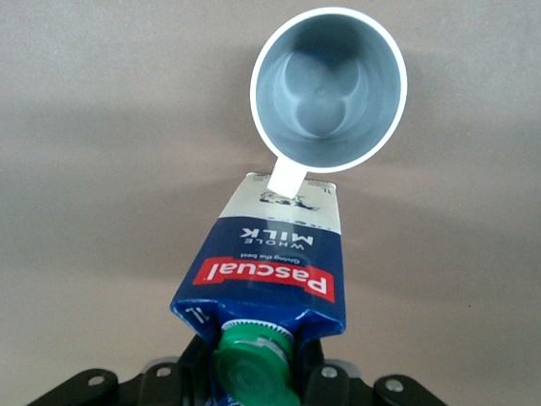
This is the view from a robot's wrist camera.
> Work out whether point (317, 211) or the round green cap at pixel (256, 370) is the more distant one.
point (317, 211)
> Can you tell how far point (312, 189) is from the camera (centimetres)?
25.0
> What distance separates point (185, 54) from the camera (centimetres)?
28.5
